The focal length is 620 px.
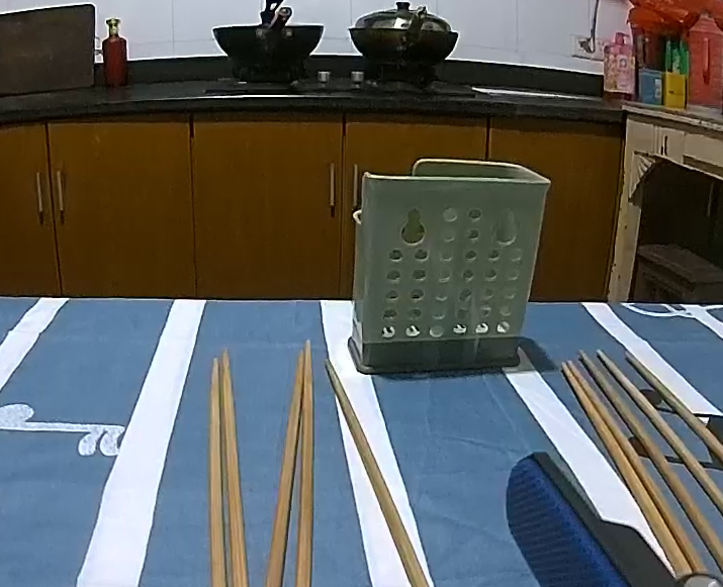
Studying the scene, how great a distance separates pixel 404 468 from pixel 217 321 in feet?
0.776

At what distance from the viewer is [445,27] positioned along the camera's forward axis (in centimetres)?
167.7

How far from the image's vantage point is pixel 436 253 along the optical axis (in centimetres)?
42.3

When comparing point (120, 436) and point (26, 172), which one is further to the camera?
point (26, 172)

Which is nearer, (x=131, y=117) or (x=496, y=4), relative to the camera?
(x=131, y=117)

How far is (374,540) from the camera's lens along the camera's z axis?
0.941 ft

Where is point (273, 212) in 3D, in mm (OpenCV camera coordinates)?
(-222, -207, 1566)

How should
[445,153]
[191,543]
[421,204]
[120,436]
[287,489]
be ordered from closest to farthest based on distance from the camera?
[191,543]
[287,489]
[120,436]
[421,204]
[445,153]

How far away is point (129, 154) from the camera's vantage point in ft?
4.784

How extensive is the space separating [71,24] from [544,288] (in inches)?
67.88

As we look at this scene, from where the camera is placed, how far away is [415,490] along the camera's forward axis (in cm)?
32.6

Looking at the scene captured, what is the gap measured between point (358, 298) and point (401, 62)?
1416 mm

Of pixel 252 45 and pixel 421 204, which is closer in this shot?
pixel 421 204

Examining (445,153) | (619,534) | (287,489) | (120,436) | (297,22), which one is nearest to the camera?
(619,534)

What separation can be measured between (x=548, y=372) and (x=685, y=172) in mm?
1478

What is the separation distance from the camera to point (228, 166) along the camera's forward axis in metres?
1.506

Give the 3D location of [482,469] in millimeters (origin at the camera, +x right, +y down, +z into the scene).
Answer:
(73, 101, 346)

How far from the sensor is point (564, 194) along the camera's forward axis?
1646 mm

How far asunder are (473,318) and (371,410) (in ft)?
0.351

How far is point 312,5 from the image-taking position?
190.7cm

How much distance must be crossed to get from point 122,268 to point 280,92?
62.4 centimetres

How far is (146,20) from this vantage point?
6.042ft

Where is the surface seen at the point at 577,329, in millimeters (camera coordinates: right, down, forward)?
(200, 33, 548)
